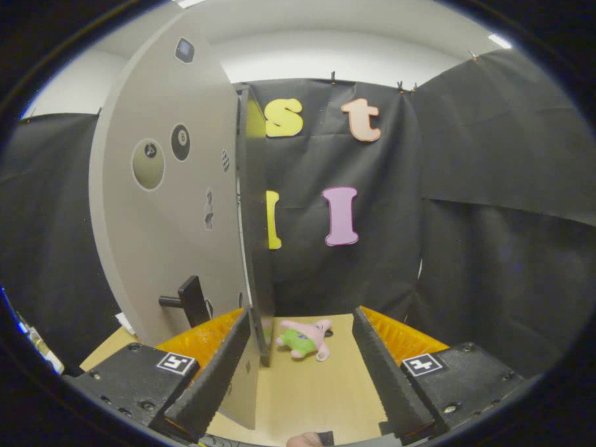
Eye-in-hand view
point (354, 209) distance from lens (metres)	0.95
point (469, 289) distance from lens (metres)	0.60
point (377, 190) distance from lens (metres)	0.94
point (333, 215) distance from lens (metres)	0.97
